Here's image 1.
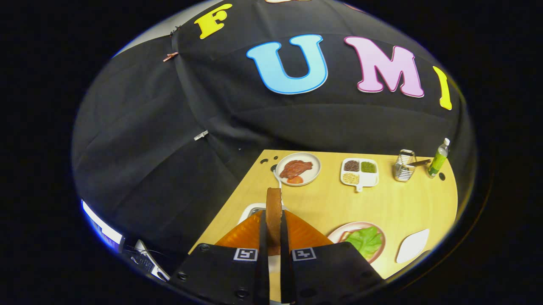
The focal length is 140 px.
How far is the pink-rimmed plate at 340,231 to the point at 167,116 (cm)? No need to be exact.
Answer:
96
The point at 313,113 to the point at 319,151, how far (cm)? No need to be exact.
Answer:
25
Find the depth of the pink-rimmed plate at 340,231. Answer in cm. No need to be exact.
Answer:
33
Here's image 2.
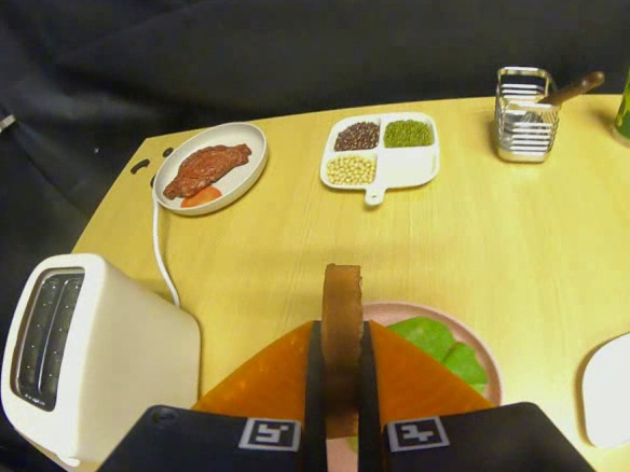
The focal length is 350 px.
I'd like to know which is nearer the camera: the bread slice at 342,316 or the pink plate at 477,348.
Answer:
bread slice
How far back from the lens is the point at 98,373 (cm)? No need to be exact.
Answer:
20
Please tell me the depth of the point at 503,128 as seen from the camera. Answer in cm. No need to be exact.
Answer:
38
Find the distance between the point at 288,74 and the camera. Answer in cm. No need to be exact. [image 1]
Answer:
48
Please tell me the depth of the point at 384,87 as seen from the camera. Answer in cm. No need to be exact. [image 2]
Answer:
57
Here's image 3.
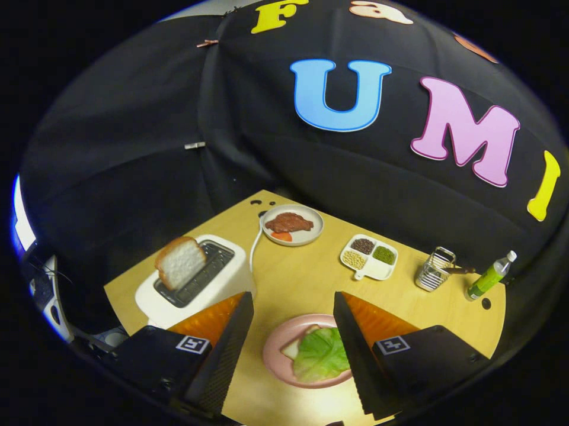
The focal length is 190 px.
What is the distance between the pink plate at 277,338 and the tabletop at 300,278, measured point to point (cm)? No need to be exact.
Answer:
19
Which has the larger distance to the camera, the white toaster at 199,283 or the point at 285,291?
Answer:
point at 285,291
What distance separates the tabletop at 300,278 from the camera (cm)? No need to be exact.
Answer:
47
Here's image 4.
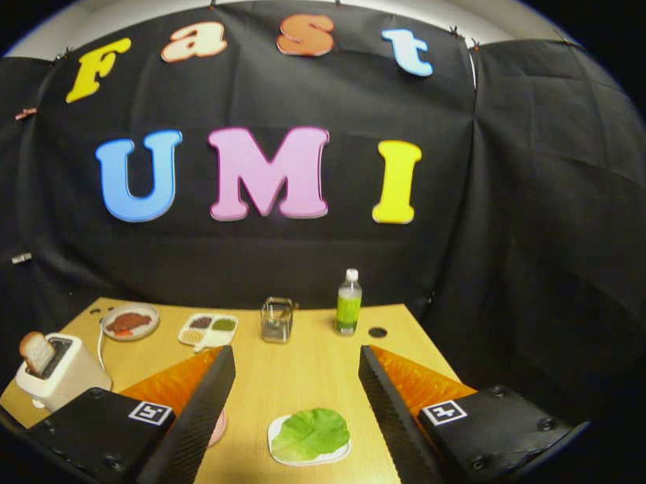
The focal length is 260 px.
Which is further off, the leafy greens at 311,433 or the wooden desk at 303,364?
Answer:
wooden desk
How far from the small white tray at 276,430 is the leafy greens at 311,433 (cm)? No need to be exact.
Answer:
7
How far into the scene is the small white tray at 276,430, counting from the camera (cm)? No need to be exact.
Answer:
35
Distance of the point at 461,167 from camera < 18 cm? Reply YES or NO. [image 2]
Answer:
NO.
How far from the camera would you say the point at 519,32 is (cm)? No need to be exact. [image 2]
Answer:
42
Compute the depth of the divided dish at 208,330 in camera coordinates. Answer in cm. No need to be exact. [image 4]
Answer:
64
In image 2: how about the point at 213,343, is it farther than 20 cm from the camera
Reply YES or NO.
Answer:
YES.
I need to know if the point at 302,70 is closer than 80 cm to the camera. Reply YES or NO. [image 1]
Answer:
YES.
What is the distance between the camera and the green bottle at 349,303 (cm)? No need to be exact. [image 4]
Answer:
64
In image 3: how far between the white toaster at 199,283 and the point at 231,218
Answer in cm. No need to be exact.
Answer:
44
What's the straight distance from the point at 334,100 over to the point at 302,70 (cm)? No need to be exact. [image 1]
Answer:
19
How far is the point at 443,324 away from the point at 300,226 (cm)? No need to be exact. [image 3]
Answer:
56
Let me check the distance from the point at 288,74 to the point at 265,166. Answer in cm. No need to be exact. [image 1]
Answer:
51
